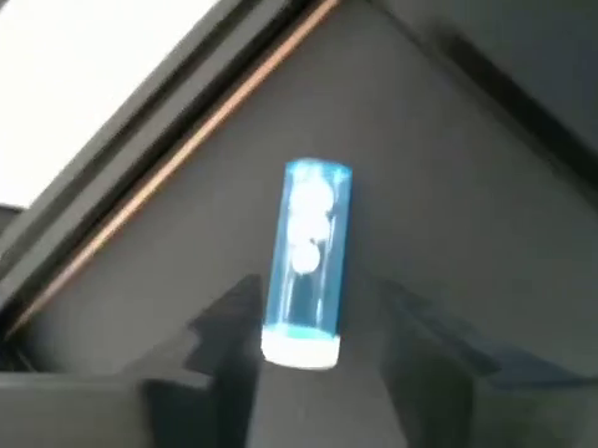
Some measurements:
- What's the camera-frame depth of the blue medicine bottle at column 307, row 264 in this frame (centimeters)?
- 13 cm
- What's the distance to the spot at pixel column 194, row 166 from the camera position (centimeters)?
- 15 cm
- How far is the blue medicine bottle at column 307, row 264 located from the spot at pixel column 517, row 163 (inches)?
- 3 in
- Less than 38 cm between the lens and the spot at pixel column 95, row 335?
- yes
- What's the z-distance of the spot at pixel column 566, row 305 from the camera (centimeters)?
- 14 cm
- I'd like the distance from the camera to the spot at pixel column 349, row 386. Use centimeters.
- 14 cm
